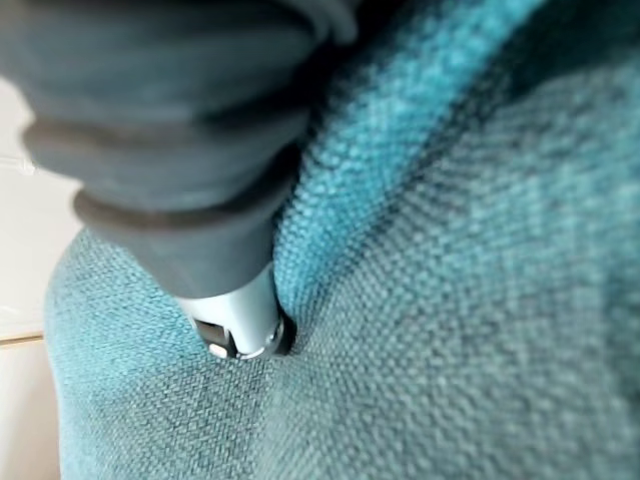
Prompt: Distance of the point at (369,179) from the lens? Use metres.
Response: roughly 0.070 m

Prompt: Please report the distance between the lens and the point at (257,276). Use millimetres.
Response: roughly 79 mm

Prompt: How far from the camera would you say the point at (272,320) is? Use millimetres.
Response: roughly 88 mm

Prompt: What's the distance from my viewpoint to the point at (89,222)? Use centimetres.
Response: roughly 5.9 cm

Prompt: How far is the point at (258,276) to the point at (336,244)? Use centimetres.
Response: roughly 2.1 cm

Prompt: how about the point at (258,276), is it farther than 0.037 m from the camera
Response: yep

